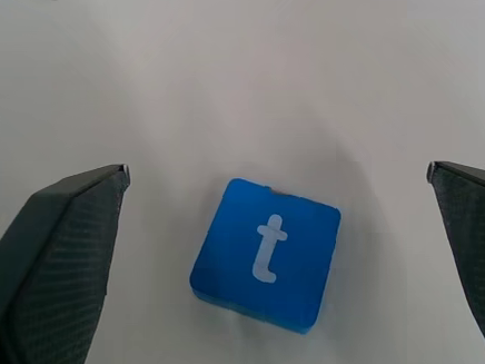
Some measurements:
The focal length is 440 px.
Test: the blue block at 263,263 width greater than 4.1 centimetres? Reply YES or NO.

NO

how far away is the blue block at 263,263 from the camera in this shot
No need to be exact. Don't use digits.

Ten centimetres

